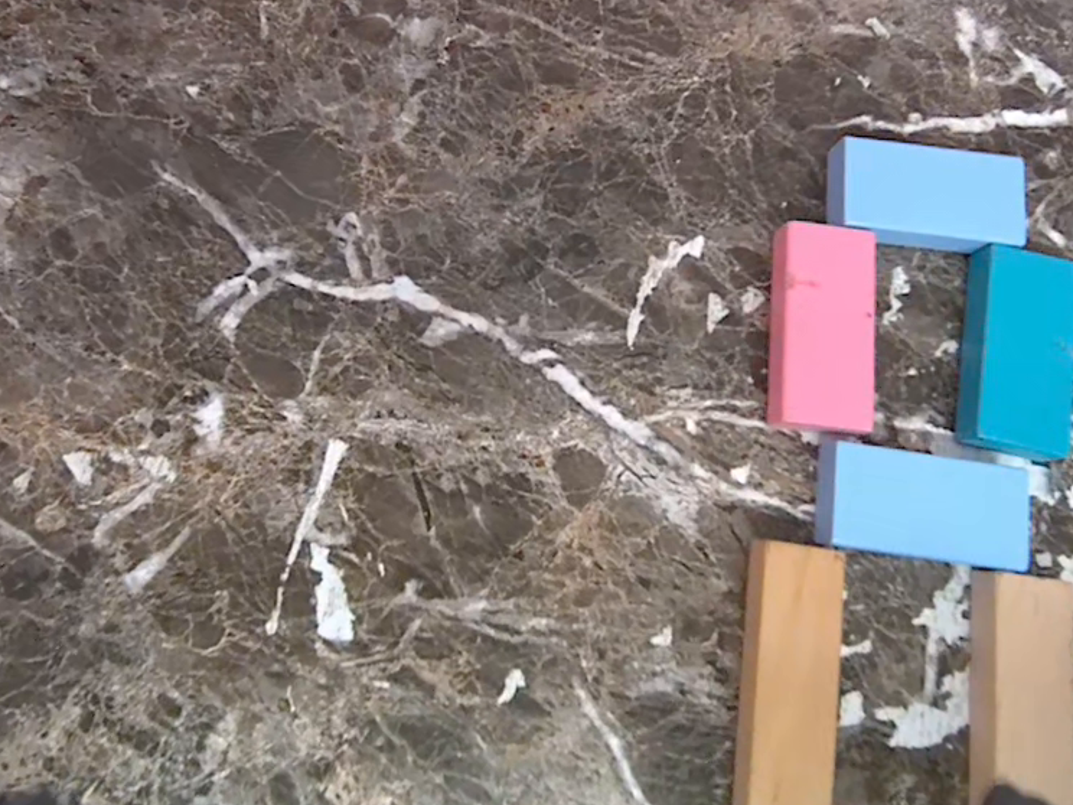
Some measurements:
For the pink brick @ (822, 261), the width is 3cm.
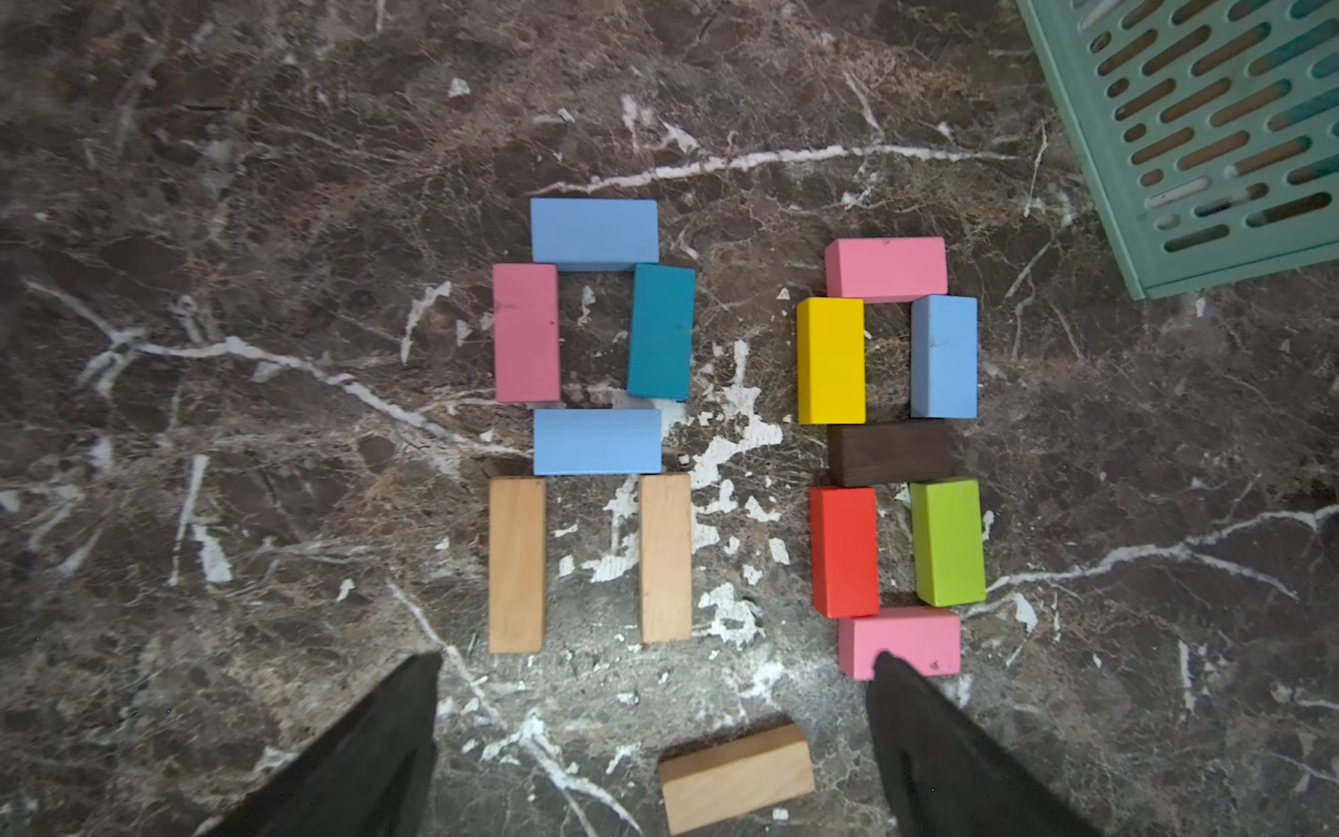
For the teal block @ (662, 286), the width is 3cm.
